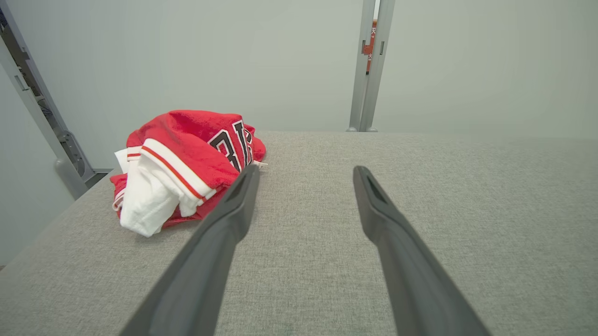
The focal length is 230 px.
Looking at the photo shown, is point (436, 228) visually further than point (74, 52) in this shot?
No

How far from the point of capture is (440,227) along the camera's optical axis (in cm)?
22.9

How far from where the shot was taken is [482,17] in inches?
22.97

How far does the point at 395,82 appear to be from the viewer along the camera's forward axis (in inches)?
26.76

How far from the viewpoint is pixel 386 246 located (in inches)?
2.89

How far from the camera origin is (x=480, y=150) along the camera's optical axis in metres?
0.36

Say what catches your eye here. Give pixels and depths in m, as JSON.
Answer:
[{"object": "garment", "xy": [182, 168], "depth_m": 0.206}]

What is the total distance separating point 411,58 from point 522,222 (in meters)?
0.55

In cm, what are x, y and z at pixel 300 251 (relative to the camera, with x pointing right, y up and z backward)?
(0.2, -8.5, -21.1)

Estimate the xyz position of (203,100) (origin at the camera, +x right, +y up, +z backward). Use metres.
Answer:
(-0.293, 0.186, -0.708)

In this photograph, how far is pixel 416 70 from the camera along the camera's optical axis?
0.66 m

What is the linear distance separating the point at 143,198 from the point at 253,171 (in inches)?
6.71

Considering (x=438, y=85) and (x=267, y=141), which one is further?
(x=438, y=85)

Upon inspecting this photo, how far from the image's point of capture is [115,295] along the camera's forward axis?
18.1cm

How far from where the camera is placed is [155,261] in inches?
8.08

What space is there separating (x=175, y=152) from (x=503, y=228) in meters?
0.34

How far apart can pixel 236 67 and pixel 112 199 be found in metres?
0.49
